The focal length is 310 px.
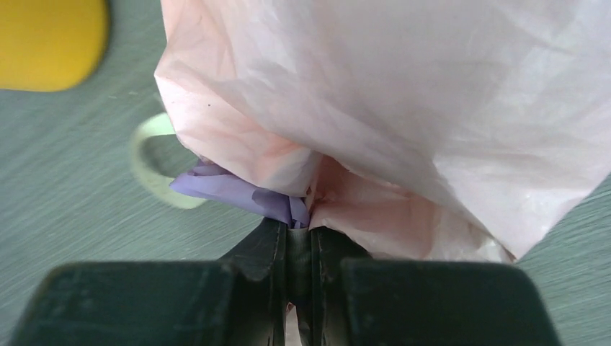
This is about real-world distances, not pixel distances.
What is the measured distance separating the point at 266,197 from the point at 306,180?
17mm

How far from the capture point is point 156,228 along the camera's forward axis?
0.281 m

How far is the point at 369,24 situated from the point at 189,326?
8.7 cm

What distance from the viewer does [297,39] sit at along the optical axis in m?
0.095

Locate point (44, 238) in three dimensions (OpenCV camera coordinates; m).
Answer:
(-0.269, 0.066, 0.315)

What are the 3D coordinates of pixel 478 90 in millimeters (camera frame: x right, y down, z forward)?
(47, -23, 86)

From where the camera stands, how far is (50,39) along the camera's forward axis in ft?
0.681

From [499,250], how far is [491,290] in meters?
0.092

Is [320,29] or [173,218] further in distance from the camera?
[173,218]

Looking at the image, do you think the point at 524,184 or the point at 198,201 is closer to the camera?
the point at 524,184

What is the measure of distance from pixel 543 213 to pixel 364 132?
0.067 m

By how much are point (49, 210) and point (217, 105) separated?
0.294 m

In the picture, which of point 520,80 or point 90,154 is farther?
point 90,154

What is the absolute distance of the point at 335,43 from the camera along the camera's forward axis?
9.3 centimetres

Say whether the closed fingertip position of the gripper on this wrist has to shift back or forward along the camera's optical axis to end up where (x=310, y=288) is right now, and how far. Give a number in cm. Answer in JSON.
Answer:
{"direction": "back", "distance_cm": 5.3}

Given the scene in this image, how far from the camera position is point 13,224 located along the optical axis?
1.051 feet

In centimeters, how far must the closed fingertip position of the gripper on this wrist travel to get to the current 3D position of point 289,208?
3.4

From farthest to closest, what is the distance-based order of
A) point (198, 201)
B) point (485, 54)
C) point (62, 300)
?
point (198, 201) → point (485, 54) → point (62, 300)

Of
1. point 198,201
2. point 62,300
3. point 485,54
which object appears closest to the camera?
point 62,300

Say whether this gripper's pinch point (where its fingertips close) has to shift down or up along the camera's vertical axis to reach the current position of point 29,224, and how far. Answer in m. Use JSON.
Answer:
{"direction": "down", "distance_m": 0.035}

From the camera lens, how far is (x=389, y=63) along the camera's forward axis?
9.0 cm

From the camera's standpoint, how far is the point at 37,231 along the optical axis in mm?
315

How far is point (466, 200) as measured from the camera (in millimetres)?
99

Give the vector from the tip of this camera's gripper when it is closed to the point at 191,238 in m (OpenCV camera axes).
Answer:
(-0.100, 0.040, 0.126)

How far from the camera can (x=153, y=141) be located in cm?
26.2

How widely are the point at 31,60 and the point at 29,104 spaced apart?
10.4cm

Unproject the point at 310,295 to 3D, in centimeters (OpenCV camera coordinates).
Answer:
(0.1, 3.8, 9.6)
